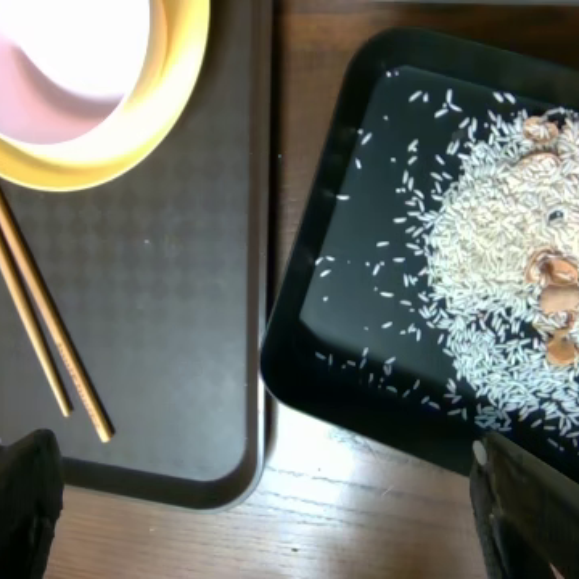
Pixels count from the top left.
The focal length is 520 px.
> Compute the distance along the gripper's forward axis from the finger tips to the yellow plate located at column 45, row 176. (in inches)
9.0 inches from the fingertips.
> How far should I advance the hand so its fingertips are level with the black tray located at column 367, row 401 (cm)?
Looks like 17.2 centimetres.
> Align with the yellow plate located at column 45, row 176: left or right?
left
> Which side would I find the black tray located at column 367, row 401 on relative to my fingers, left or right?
Right.
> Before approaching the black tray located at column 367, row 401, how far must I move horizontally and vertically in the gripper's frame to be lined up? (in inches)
The gripper should go 2.4 inches right and 4.4 inches down.
